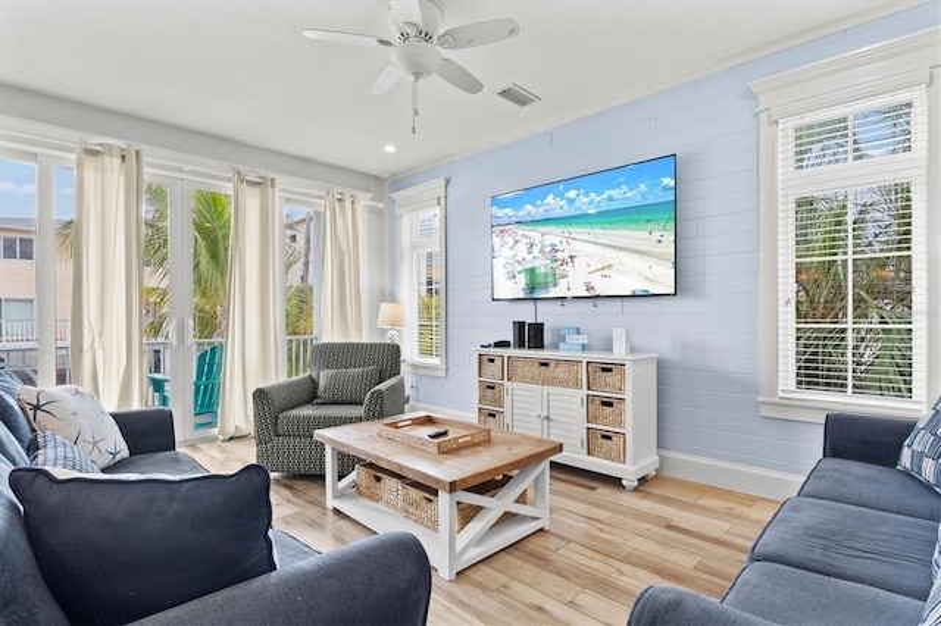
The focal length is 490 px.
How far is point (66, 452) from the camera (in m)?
1.66
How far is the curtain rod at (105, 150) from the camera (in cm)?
368.0
